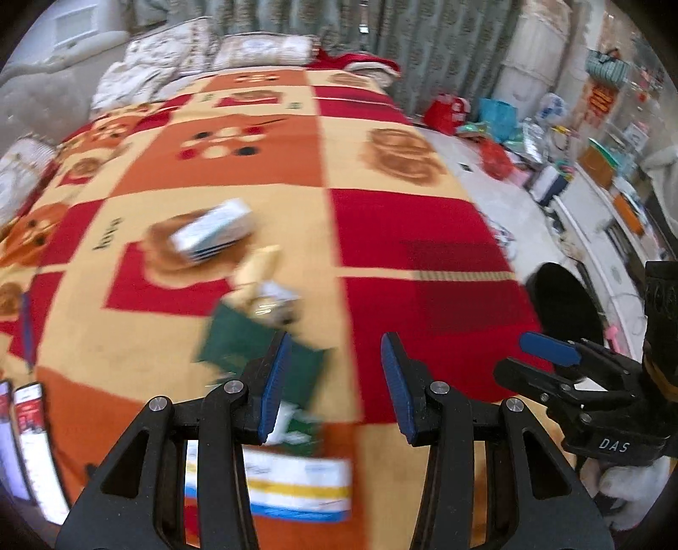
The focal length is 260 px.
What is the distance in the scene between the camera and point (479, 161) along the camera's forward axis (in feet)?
5.161

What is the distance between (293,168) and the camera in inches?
13.01

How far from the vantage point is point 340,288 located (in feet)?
0.756

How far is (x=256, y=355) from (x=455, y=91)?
2492mm

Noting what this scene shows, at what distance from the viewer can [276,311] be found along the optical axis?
0.651ft

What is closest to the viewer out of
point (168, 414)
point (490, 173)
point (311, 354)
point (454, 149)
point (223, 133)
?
point (168, 414)

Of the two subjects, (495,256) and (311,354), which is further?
(495,256)

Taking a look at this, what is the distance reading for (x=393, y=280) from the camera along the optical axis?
0.243 m

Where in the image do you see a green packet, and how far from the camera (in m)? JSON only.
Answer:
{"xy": [236, 340], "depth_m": 0.165}

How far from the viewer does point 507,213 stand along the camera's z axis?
1250mm

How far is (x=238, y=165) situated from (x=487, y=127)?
2032 millimetres

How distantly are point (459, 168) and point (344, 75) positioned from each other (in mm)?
1034

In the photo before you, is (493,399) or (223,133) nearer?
(493,399)

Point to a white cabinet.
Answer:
(593,237)

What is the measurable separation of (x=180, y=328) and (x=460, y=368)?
24.2 centimetres

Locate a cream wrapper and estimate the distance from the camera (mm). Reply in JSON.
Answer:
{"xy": [258, 267], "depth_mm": 216}

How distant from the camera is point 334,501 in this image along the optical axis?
11.0 cm

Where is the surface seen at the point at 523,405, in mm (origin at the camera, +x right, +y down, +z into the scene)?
(63, 43, 62)

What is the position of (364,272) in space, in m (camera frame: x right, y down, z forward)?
(0.027, -0.004, 0.245)

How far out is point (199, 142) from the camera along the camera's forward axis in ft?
1.187
